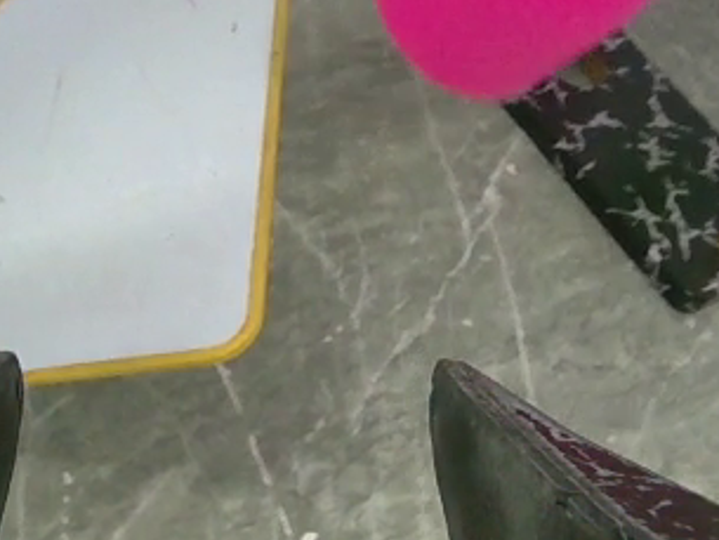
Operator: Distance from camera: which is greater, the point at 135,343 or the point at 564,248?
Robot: The point at 564,248.
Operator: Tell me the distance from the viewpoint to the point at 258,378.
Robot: 20.5 in.
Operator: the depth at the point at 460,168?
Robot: 26.0 in.
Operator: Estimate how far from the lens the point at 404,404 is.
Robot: 21.4 in.
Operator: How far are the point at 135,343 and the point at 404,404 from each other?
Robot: 7.9 in.
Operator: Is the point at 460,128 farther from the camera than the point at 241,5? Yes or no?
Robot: Yes.
